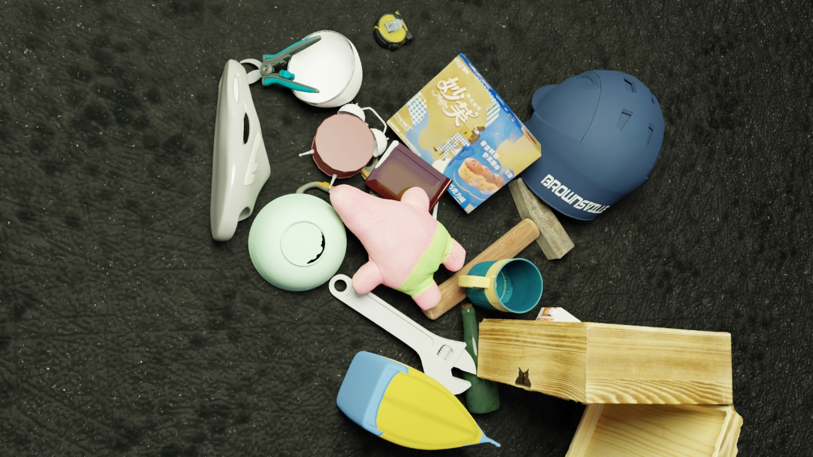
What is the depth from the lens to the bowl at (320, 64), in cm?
90.6
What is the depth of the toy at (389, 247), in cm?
87.9
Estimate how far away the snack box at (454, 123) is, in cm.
94.6
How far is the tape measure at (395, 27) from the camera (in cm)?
98.8
